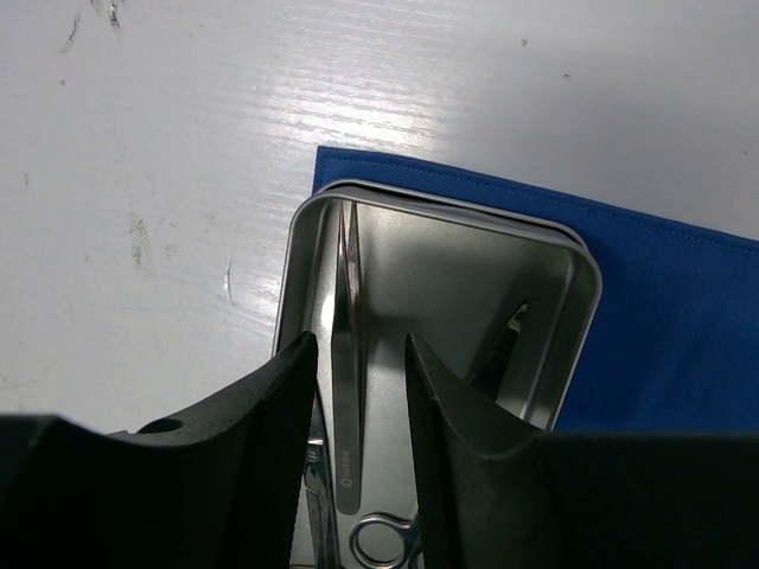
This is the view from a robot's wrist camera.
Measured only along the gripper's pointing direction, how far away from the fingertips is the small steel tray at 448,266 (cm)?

2.4 cm

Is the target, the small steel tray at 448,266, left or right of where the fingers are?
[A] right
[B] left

A

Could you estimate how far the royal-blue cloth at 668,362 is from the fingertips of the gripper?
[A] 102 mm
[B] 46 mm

A

